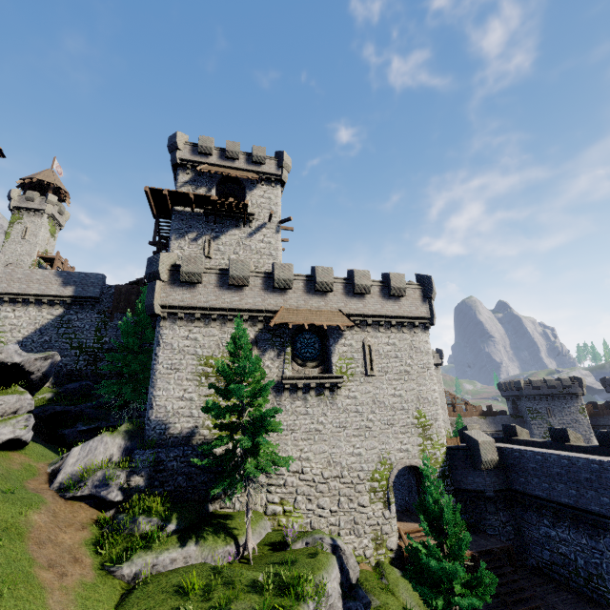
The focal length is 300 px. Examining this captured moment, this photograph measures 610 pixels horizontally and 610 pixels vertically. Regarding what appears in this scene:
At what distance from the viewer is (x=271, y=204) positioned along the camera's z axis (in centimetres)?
3011

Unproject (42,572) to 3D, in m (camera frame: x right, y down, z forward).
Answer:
(-8.63, 8.79, 10.02)

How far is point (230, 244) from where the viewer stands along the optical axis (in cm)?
2764

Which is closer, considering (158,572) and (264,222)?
(158,572)

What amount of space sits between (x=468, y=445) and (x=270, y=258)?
70.2 feet

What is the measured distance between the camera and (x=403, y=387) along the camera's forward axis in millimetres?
21953

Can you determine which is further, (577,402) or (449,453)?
(577,402)

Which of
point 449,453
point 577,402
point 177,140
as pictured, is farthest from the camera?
point 577,402

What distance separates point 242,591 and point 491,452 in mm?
17396

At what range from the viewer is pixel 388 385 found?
21688 mm

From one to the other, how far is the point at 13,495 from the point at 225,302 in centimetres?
1285

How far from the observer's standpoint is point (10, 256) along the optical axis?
163 feet

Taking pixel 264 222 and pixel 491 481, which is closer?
pixel 491 481

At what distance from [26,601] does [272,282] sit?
56.0 feet

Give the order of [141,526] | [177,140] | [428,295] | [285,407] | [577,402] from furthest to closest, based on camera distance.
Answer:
1. [577,402]
2. [177,140]
3. [428,295]
4. [285,407]
5. [141,526]

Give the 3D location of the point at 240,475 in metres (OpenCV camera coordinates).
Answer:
(-2.95, 7.79, 13.97)

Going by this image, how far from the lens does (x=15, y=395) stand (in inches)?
685

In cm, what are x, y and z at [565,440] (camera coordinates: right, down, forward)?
(1798, 937, 2103)

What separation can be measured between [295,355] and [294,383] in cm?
219

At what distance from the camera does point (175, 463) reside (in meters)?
16.3

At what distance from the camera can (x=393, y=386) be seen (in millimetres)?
21766

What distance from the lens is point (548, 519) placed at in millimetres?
18312

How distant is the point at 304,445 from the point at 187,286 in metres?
12.5
